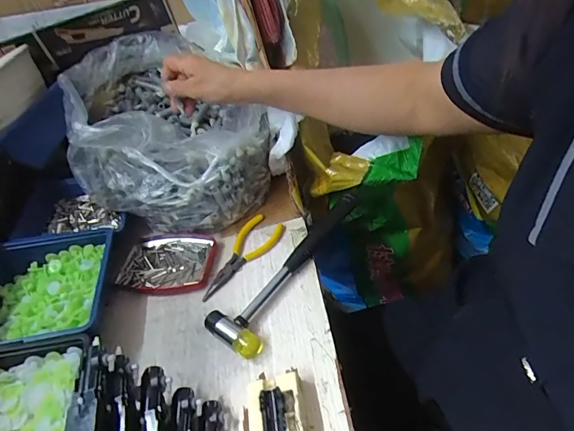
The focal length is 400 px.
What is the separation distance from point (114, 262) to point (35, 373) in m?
0.177

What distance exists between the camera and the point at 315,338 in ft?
1.303

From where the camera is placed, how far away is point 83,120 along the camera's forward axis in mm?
487

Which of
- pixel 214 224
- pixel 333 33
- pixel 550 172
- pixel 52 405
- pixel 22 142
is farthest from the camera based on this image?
pixel 333 33

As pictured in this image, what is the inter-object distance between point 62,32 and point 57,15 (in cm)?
3.6

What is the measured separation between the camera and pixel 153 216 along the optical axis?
0.506 metres

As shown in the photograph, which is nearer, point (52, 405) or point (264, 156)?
point (52, 405)

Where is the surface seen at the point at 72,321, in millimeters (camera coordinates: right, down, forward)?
(-227, 113, 428)

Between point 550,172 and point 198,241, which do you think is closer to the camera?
point 550,172

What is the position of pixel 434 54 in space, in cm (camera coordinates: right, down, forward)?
(21.6, -23.4, 59.0)

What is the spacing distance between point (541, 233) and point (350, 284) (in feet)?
1.831

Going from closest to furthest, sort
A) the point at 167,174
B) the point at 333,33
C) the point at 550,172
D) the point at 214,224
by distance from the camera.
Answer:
the point at 550,172
the point at 167,174
the point at 214,224
the point at 333,33

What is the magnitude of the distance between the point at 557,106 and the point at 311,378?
0.287 meters

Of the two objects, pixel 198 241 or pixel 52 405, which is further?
pixel 198 241

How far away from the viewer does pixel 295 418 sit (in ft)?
1.079

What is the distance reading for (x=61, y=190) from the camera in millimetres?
571

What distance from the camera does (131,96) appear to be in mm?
620

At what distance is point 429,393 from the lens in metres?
0.412

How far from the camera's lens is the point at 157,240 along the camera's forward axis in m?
0.533

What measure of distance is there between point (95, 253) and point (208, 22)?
1.123 ft

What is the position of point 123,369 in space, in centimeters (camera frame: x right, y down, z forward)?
(-13.6, 12.8, 33.6)

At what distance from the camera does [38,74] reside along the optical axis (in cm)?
56.4

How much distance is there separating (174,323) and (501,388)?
0.318 meters
